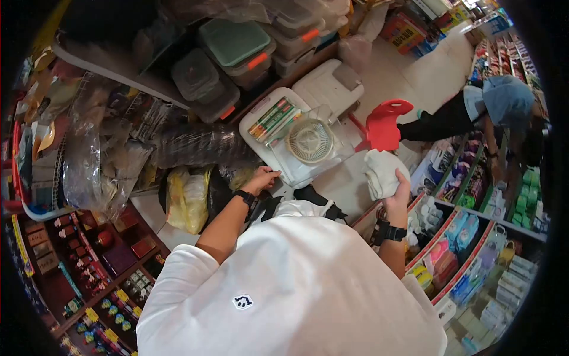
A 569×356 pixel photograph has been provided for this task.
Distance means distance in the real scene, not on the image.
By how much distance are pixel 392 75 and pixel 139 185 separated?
8.924ft

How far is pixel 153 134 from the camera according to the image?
69.4cm

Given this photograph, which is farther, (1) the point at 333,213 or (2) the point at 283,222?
(1) the point at 333,213

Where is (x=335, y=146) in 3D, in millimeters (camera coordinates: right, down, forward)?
(270, -121, 822)

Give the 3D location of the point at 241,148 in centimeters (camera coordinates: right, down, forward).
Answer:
(-19.1, -12.6, 92.3)

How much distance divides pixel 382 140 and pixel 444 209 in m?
0.692

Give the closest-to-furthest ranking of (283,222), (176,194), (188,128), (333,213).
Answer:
1. (283,222)
2. (333,213)
3. (188,128)
4. (176,194)

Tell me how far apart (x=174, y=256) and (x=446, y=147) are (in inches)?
73.94

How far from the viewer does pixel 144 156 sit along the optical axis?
681 millimetres

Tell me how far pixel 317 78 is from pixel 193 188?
1061 mm

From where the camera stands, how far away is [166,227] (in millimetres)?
1508

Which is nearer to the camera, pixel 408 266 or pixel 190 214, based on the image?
pixel 408 266

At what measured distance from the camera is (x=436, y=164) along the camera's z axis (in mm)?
1078

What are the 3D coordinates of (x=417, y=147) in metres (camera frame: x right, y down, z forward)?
(1.264, -0.226, 1.296)

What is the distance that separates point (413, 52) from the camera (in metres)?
1.244

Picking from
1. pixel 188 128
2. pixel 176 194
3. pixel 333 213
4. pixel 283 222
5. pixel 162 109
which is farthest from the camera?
pixel 176 194

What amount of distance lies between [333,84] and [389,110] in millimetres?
422

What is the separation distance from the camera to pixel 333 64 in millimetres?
1111

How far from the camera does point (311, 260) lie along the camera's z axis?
0.269 metres

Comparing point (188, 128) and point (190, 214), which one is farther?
point (190, 214)

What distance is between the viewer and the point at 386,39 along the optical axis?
125.5 centimetres

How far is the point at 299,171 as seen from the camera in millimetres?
859

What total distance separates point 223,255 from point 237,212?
0.136m
